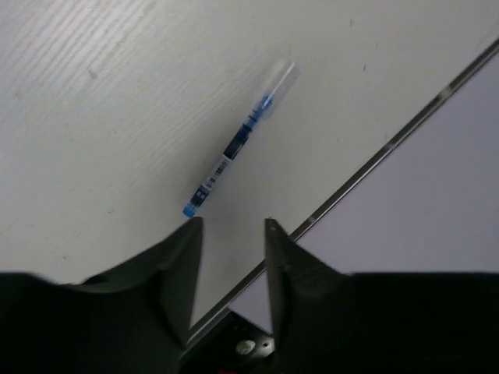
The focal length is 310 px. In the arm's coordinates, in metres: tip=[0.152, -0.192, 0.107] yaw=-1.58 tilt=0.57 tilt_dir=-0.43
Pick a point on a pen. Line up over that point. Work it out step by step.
Pen: pixel (234, 143)
Where the gripper would land: (205, 166)
Error right in the image ~ 0.023 m
Error up in the image ~ 0.017 m
Image right, in the arm's axes = (cos(yaw), sin(yaw)) = (cos(-1.58), sin(-1.58)) = (-0.009, -1.000)
Image up, in the arm's axes = (-sin(yaw), cos(yaw)) = (1.000, -0.009)
Move = error right * image right + error up * image up = 0.023 * (-0.009, -1.000) + 0.017 * (1.000, -0.009) = (0.017, -0.023) m
Target = tip + move = (0.152, -0.192) + (0.017, -0.023) = (0.169, -0.215) m
Length of the move = sqrt(0.017**2 + (-0.023)**2) = 0.029 m
Already lined up (within 0.02 m)? 0.029 >= 0.02, so no
